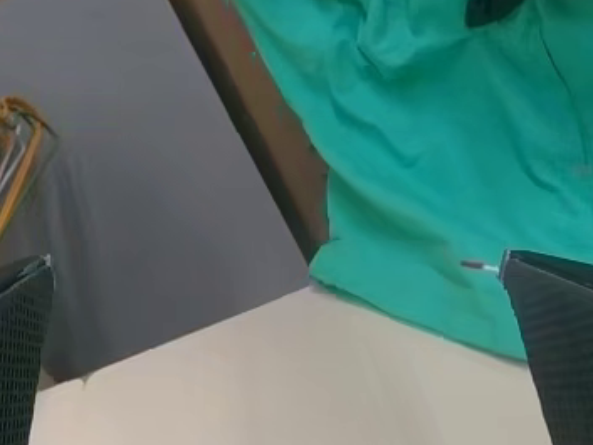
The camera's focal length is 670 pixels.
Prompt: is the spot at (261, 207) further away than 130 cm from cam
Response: Nope

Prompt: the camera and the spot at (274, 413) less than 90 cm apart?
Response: Yep

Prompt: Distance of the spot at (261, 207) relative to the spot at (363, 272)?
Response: 36.7 cm

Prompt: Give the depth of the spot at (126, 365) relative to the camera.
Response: 56.3 cm

